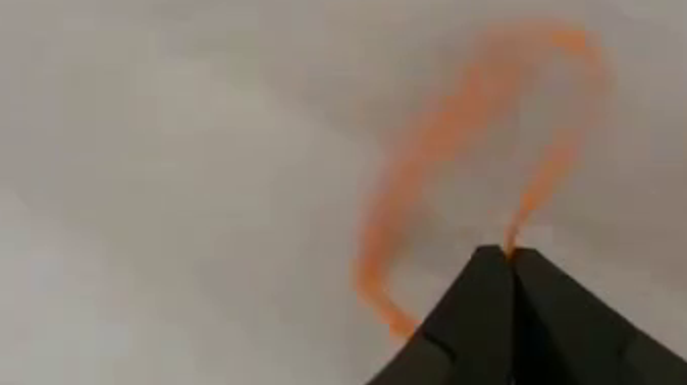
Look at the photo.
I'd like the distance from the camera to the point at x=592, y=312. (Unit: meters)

0.077

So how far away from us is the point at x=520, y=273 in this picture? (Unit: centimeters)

9.1

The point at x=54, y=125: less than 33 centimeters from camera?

yes

